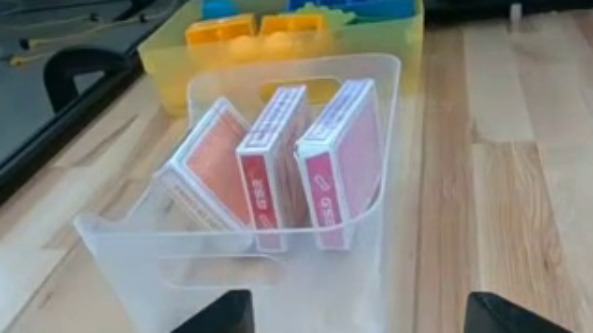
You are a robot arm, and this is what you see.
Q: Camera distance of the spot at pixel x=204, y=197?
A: 34.3 centimeters
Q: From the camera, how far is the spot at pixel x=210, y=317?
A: 9.2 centimeters
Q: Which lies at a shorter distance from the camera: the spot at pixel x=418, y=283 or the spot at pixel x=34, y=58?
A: the spot at pixel x=418, y=283
